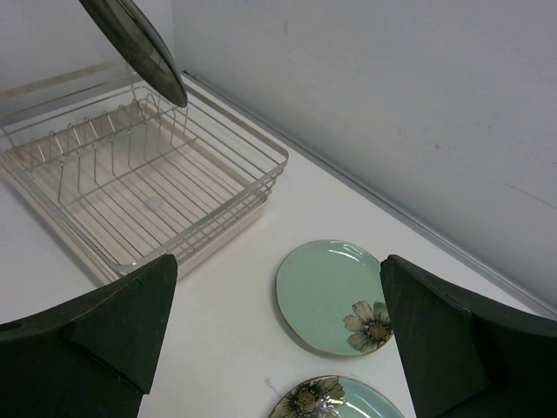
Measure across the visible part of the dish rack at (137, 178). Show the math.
Actual span ~ 34.1 cm
Opposite edges: (60, 234), (212, 97)
Span in the image = sqrt((212 - 60)**2 + (234 - 97)**2) = 205 px
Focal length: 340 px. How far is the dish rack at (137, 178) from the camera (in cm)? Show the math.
Distance from the camera = focal length * actual span / span in the image = 340 * 34.1 / 205 = 56.6 cm
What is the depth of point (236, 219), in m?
0.565
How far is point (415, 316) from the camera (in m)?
0.112
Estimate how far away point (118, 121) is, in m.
0.679
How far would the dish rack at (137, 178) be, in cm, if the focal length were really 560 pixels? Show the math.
Distance from the camera = focal length * actual span / span in the image = 560 * 34.1 / 205 = 93.2 cm
